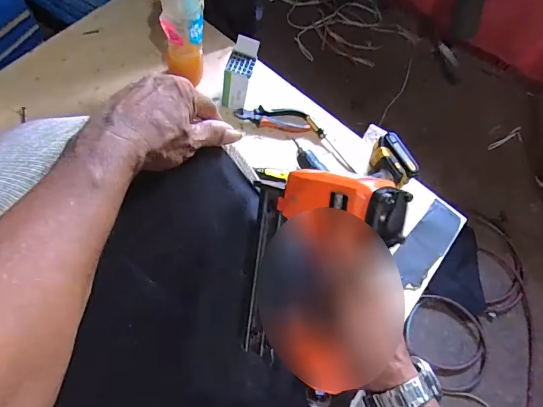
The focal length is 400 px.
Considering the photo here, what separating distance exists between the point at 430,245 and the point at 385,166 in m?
0.19

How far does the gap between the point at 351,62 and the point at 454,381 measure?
3.936ft

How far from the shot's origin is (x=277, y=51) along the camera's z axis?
154.3 cm

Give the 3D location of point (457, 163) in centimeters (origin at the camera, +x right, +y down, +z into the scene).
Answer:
(70.5, -15.0, 151.1)

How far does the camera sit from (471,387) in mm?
1198

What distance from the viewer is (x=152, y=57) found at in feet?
2.96

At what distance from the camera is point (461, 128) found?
5.029 ft

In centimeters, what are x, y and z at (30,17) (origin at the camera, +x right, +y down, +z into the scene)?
(-56.8, -43.9, 93.7)

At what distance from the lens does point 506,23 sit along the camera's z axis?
5.407ft

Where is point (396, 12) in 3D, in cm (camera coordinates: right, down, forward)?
(51.3, -78.3, 163.2)

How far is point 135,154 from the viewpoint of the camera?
0.989 feet

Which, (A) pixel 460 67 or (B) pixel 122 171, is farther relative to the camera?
(A) pixel 460 67

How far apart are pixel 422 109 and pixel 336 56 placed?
40.3cm

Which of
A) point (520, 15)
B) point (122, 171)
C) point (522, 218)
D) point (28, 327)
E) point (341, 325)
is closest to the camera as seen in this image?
point (28, 327)

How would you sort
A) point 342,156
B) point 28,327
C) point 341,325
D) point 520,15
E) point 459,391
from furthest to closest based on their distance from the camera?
point 520,15
point 459,391
point 342,156
point 341,325
point 28,327

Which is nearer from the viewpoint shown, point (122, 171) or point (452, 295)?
point (122, 171)

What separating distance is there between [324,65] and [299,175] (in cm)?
134.8

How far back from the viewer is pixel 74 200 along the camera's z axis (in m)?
0.26

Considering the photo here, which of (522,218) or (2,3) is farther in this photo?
(522,218)

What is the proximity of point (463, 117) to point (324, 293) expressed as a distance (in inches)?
56.81

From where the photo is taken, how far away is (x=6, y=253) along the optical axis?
0.721 feet

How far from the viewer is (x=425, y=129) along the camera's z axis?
153.3cm

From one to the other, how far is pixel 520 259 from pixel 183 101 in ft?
4.65
